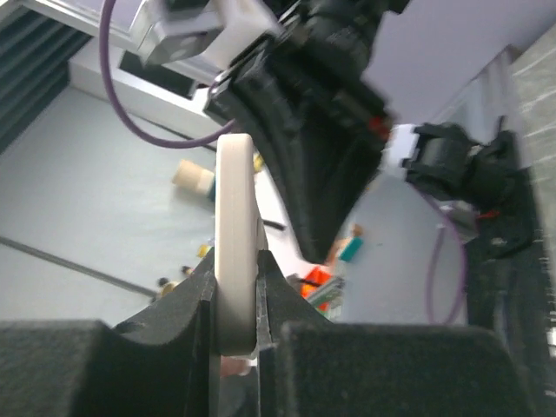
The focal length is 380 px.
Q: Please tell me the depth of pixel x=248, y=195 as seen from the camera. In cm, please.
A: I'd say 11.6 centimeters.
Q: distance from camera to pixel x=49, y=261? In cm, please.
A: Approximately 260.1 centimeters.
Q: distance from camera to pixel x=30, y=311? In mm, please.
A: That's 2416 millimeters.
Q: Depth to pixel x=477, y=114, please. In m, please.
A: 0.672 meters or so.
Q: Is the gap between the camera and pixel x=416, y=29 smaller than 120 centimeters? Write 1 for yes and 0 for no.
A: 1
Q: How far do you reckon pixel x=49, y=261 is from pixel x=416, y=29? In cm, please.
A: Straight line: 278.3 centimeters.
